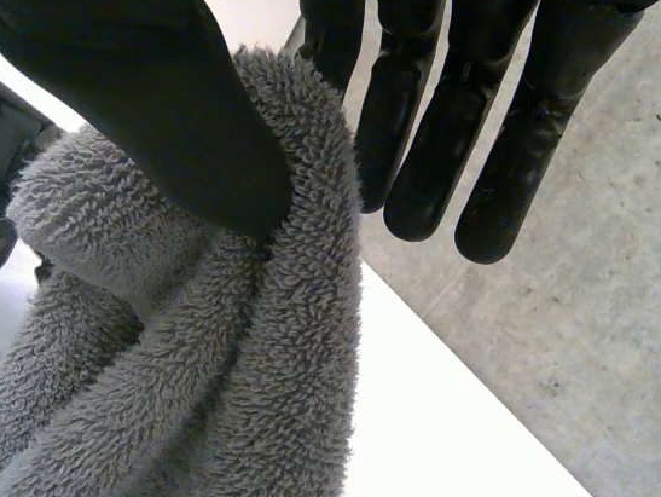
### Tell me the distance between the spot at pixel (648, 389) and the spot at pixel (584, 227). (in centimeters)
The spot at pixel (648, 389) and the spot at pixel (584, 227) sit about 21.8 centimeters from each other.

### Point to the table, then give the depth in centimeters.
(441, 450), 54.6 centimeters

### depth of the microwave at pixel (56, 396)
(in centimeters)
This photo doesn't show any microwave.

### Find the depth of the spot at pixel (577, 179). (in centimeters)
The image puts the spot at pixel (577, 179) at a depth of 63.9 centimeters.

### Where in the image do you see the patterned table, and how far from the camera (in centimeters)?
I'd need a view that shows the patterned table, and this one doesn't.

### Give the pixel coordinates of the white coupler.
I don't see the white coupler anywhere in the frame.

